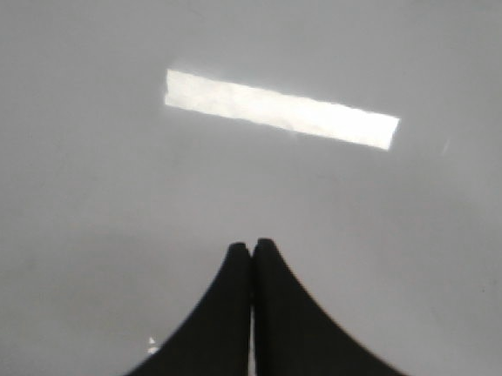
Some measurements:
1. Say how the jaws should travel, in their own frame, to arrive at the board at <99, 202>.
Left by 75mm, down by 25mm and forward by 95mm
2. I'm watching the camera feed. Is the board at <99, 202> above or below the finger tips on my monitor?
Above
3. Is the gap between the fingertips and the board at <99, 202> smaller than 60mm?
Nope
